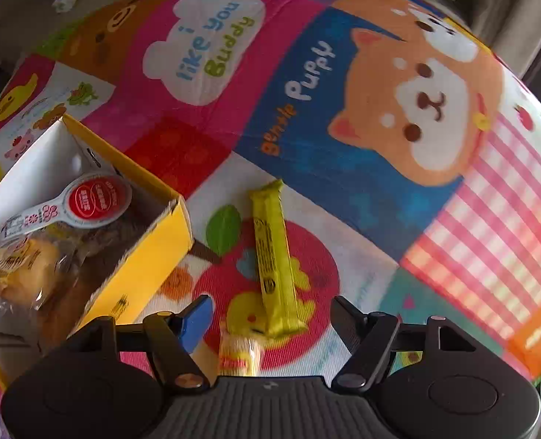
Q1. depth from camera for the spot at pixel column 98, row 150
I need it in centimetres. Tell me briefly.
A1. 18.5 centimetres.

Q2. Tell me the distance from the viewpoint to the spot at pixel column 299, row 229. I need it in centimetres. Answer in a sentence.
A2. It's roughly 24.9 centimetres from the lens.

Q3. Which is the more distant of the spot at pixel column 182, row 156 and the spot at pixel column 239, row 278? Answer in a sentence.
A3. I think the spot at pixel column 182, row 156.

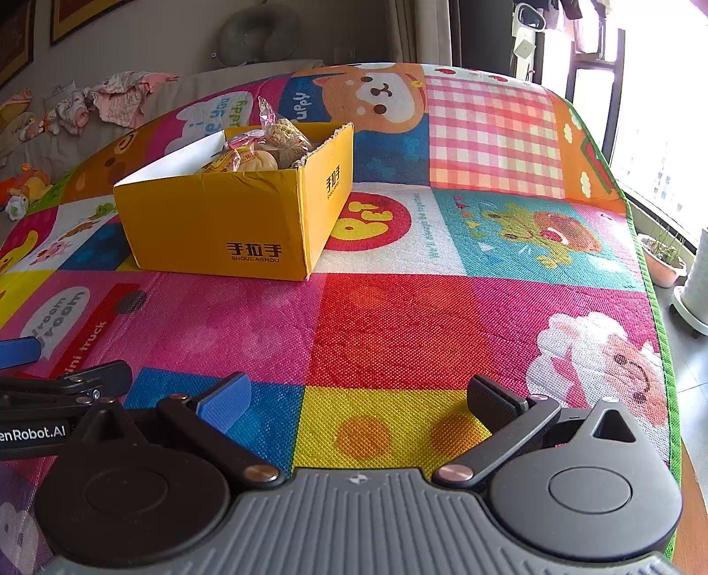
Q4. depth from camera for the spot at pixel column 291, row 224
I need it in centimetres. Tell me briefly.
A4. 19.4 centimetres.

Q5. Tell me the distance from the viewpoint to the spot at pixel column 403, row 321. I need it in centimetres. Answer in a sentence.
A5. It's roughly 19.4 centimetres from the lens.

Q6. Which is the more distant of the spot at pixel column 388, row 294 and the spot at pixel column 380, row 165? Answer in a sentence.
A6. I think the spot at pixel column 380, row 165.

